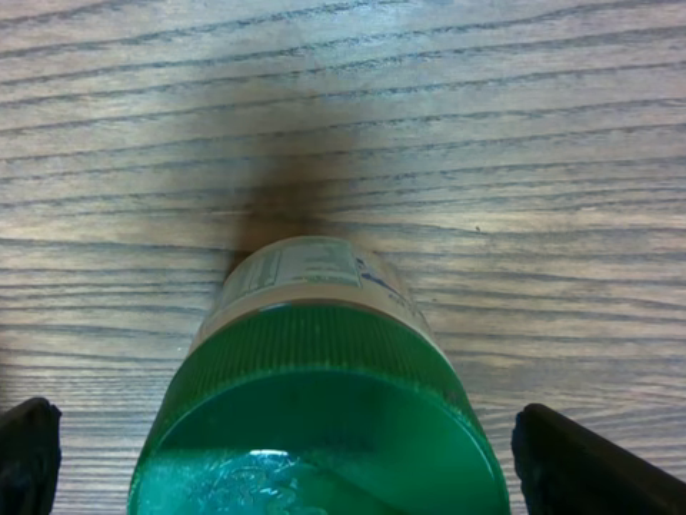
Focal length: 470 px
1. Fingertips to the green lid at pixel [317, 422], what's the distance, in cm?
2.4
